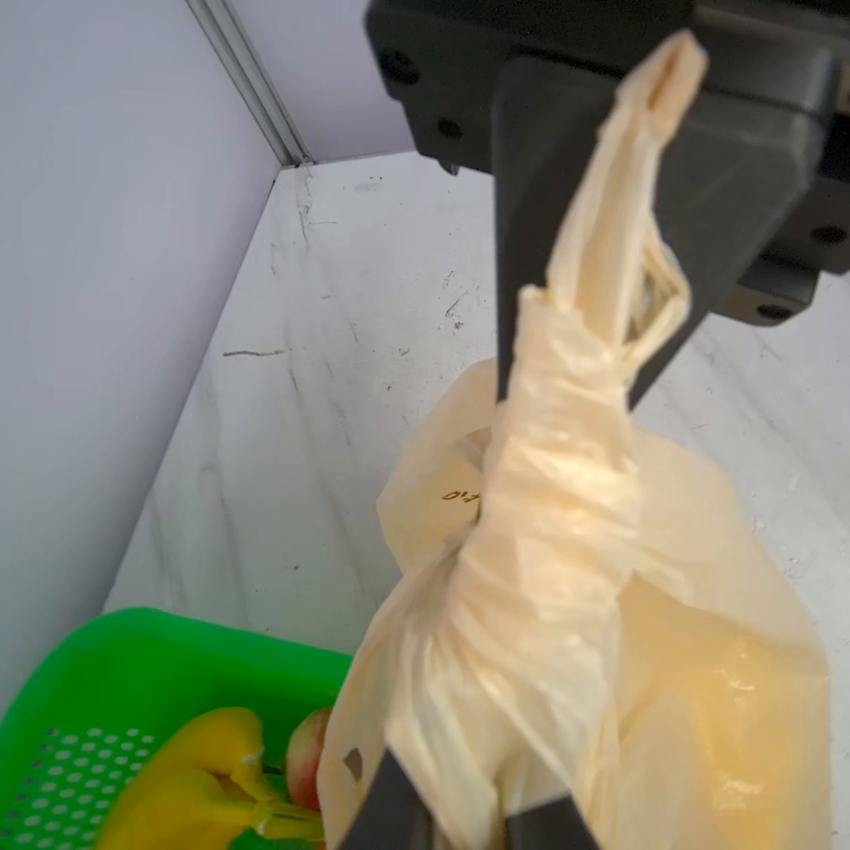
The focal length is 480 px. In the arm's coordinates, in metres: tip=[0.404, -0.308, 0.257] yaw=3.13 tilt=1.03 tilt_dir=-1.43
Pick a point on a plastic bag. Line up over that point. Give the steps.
Plastic bag: at (591, 653)
Going straight down, the gripper lands at: (469, 695)
Gap right in the picture ≈ 0.025 m
Gap up in the picture ≈ 0.002 m
Picture right, in the arm's axes = (cos(yaw), sin(yaw)) = (cos(3.13), sin(3.13)) = (-1.000, 0.012)
Picture up, in the arm's axes = (-sin(yaw), cos(yaw)) = (-0.012, -1.000)
Move = gap right × picture right + gap up × picture up = 0.025 × (-1.000, 0.012) + 0.002 × (-0.012, -1.000) = (-0.025, -0.002) m
New position = tip + move = (0.404, -0.308) + (-0.025, -0.002) = (0.379, -0.310) m
Length of the move = √((-0.025)² + (-0.002)²) = 0.025 m
Lined up to begin with (within 0.02 m)? 0.025 ≥ 0.02, so no
